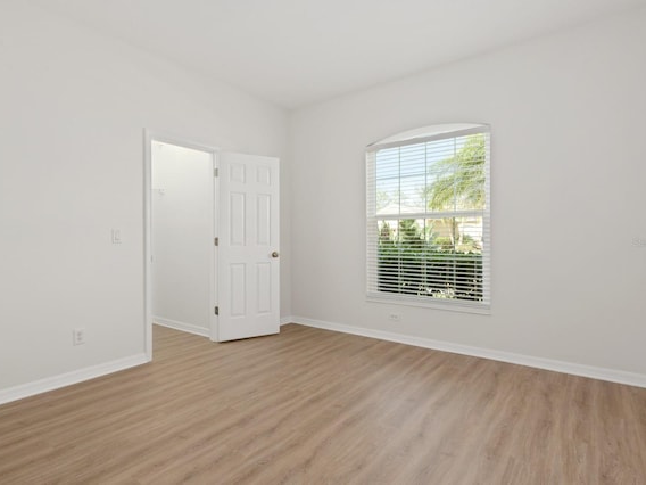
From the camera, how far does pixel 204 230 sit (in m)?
4.66

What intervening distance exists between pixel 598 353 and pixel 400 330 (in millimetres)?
1803

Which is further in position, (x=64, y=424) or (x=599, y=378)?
(x=599, y=378)

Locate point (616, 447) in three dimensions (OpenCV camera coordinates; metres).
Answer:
(1.65, 1.15, 2.18)

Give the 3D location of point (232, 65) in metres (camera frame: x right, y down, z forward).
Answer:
(-0.95, -1.86, 3.97)

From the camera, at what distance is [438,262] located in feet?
13.5

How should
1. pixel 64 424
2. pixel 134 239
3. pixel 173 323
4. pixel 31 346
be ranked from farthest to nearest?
pixel 173 323
pixel 134 239
pixel 31 346
pixel 64 424

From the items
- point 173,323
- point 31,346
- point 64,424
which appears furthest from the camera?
point 173,323

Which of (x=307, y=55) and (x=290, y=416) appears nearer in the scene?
(x=290, y=416)

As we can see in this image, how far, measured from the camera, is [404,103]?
14.2 feet

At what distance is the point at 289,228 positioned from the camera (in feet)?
17.5

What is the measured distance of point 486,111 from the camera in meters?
3.78

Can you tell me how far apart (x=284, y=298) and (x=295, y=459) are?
3314 mm

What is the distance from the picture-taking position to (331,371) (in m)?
3.36

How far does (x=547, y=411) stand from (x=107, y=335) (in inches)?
139

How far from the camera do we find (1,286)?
2.70 meters

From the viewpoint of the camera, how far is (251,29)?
330 cm

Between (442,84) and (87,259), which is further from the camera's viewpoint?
(442,84)

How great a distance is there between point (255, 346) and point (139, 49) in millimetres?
3199

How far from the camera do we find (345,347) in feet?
13.5

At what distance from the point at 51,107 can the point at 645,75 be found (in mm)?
4708

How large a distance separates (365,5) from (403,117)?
4.99 feet

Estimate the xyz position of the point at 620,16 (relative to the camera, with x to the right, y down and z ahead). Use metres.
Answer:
(2.41, -1.83, 3.14)
